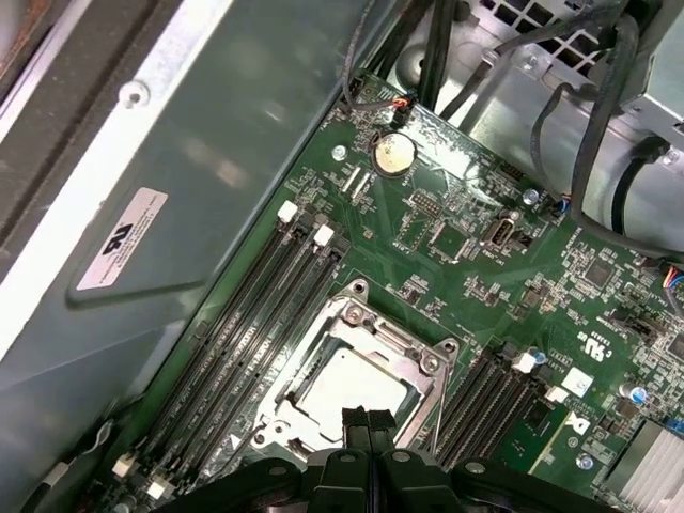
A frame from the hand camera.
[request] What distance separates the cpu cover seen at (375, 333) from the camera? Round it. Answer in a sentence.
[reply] That's 21 cm.
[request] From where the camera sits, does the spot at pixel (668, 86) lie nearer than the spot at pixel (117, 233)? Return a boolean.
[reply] false
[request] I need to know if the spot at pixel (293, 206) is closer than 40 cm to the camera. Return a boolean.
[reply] true
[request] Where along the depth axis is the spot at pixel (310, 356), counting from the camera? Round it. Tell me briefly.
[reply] Estimated at 21 cm.
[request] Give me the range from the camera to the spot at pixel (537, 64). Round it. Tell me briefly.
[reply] 23 cm from the camera.
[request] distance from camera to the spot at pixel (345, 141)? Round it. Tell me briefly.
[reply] 22 cm.
